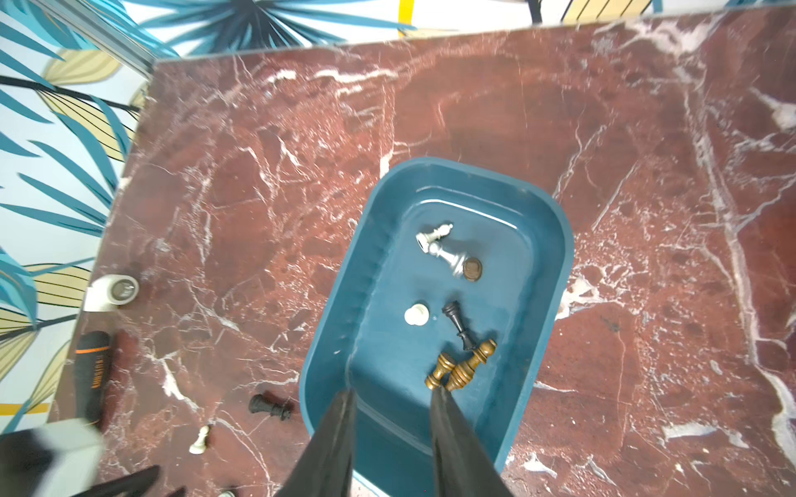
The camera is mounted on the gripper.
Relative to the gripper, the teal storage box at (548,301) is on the right.
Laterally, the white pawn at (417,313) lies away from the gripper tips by 2.4 cm right.
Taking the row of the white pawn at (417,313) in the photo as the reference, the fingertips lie below it.
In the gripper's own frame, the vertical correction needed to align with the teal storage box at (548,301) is 3.7 cm down.
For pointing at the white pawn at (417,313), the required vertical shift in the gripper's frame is down.
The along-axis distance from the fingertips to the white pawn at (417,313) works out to 15.2 cm.
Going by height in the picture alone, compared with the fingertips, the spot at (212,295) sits higher.
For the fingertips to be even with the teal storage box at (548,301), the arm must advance 10.3 cm.
